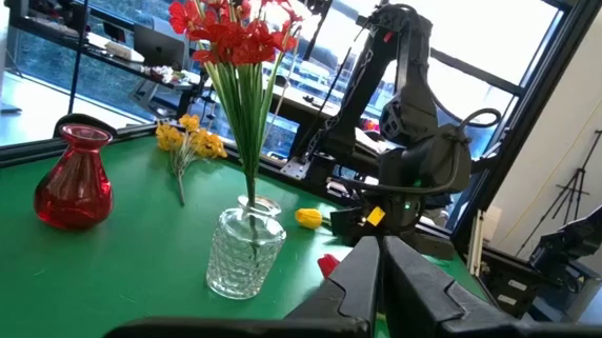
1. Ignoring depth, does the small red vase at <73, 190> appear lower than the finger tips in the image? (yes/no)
No.
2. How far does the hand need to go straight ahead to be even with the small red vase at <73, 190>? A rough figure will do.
9 inches more.
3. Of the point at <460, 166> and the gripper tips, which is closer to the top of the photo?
The point at <460, 166> is nearer the top of the photo than the gripper tips.
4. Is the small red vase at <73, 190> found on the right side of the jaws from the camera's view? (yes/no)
No
